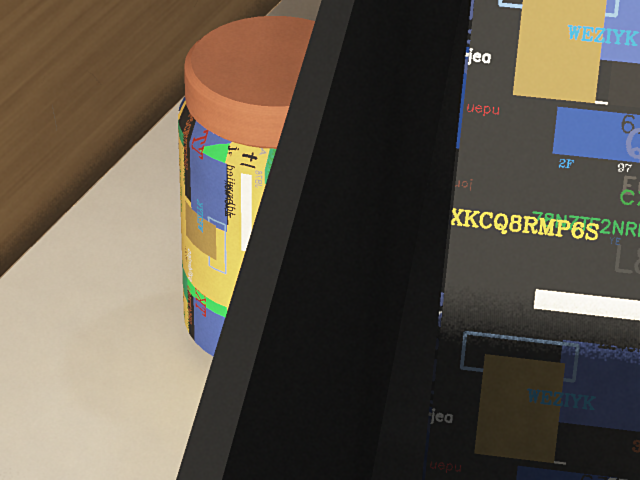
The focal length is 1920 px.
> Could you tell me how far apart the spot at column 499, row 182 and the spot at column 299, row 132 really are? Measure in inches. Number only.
5.7
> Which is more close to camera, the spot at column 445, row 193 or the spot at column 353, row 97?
spot at column 353, row 97
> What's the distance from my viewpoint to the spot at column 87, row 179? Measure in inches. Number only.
38.2
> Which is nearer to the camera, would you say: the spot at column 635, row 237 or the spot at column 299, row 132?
spot at column 299, row 132
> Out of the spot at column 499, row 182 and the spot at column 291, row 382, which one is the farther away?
spot at column 499, row 182
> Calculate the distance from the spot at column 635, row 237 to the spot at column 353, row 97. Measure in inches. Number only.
4.3
